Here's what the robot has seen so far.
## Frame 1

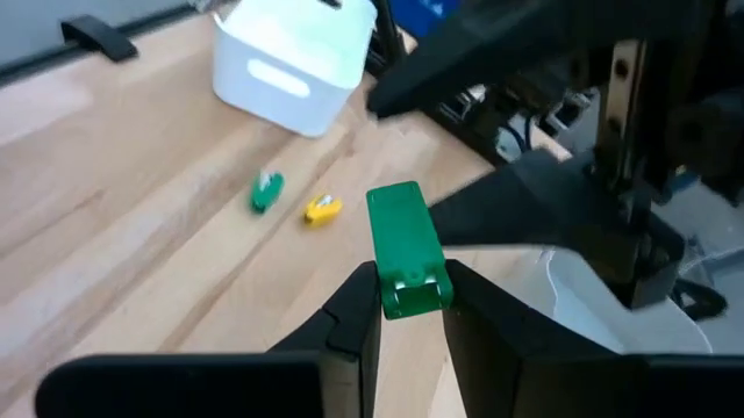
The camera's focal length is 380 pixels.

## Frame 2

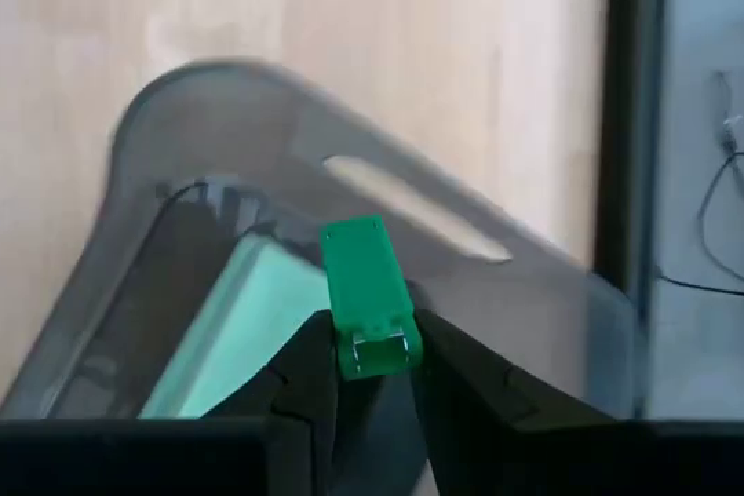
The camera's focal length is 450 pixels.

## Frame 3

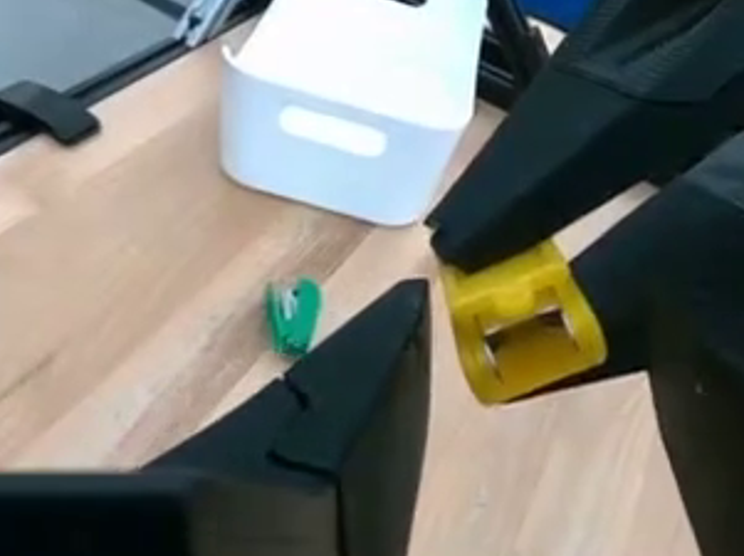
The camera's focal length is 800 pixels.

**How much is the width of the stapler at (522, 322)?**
The physical width of the stapler at (522, 322) comes out to 17mm.

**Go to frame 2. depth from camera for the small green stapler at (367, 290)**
The small green stapler at (367, 290) has a depth from the camera of 98mm.

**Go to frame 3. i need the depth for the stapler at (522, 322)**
The z-distance from the camera to the stapler at (522, 322) is 102mm.

